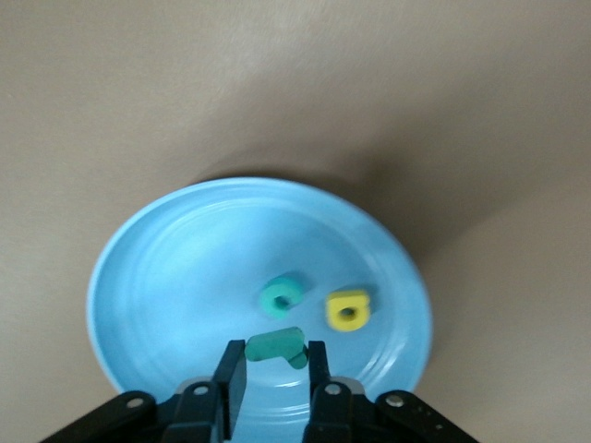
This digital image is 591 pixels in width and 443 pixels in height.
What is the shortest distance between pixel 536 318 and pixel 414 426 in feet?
0.578

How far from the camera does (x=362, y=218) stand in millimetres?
179

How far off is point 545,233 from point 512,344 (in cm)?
7.9

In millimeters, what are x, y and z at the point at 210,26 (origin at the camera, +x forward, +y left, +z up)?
(171, 42, 96)

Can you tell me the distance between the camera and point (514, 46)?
6.72 inches

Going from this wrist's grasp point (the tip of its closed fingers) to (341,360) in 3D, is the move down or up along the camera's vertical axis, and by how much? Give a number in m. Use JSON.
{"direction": "down", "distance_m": 0.025}

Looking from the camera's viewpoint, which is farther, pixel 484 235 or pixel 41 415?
pixel 41 415

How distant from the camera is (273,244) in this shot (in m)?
0.205

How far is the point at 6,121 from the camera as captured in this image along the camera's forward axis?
0.623ft

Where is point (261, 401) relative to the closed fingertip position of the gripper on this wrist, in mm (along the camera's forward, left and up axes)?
(81, 15, -60)

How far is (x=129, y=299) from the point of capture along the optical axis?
0.706 feet

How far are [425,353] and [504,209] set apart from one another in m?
0.093

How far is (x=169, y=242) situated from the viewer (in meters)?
0.204

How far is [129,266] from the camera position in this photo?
205mm

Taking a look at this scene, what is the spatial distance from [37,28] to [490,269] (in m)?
0.274

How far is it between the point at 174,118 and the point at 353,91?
9.3cm

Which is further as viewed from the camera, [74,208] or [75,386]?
[75,386]

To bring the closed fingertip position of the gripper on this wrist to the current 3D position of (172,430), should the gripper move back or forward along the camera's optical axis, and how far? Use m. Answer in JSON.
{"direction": "back", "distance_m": 0.074}

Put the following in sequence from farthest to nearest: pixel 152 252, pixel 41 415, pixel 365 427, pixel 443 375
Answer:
1. pixel 41 415
2. pixel 443 375
3. pixel 152 252
4. pixel 365 427

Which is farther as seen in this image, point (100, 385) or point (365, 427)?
point (100, 385)

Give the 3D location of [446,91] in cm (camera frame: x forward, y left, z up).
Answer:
(17.9, -7.4, 6.7)

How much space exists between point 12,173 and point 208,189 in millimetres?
119

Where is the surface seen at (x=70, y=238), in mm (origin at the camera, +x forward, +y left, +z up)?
(214, 138, -8)

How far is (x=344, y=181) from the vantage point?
0.645 feet

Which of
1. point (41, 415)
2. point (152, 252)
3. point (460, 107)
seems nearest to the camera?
point (460, 107)

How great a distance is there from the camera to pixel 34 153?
0.196m

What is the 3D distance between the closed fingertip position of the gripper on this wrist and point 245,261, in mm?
65
